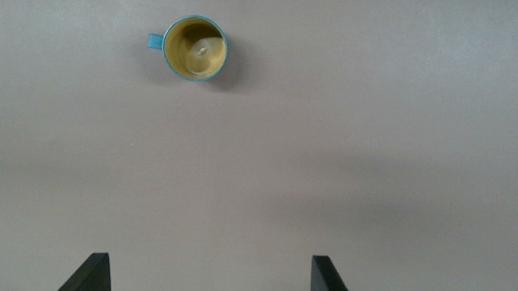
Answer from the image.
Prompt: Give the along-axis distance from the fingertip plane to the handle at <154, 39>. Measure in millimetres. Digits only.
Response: 304

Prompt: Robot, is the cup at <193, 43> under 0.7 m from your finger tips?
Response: yes

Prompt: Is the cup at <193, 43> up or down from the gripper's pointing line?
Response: up

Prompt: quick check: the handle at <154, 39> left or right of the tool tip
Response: left

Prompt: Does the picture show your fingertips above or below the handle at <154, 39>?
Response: below

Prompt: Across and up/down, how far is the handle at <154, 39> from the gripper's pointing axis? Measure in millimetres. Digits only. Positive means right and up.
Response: (-93, 154)

